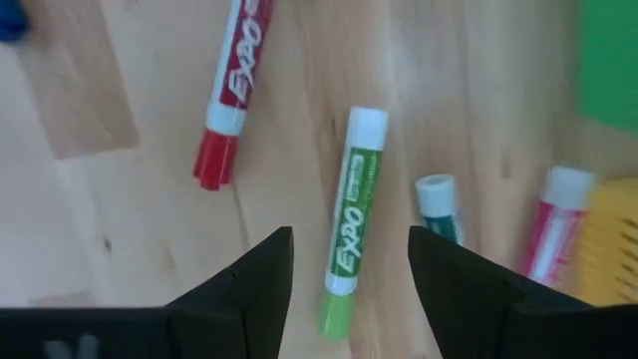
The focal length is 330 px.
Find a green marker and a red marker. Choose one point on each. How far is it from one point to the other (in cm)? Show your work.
Green marker: pixel (351, 210), depth ≈ 15.1 cm
Red marker: pixel (231, 95), depth ≈ 14.0 cm
Difference in the image plane ≈ 7.3 cm
Depth difference = 15.1 − 14.0 = 1.1 cm
Total distance = √(difference in the image plane² + depth difference²) = √(7.3² + 1.1²) = 7.4 cm
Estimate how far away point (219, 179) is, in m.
0.151
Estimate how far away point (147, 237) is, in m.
0.170
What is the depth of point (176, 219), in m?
0.168
